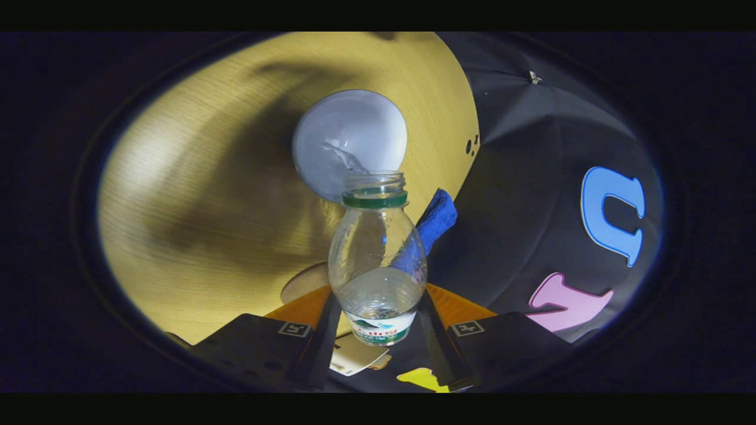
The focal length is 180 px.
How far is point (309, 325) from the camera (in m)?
0.07
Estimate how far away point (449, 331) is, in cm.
7.0
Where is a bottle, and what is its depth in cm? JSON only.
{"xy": [376, 255], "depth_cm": 9.6}
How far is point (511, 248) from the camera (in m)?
0.37
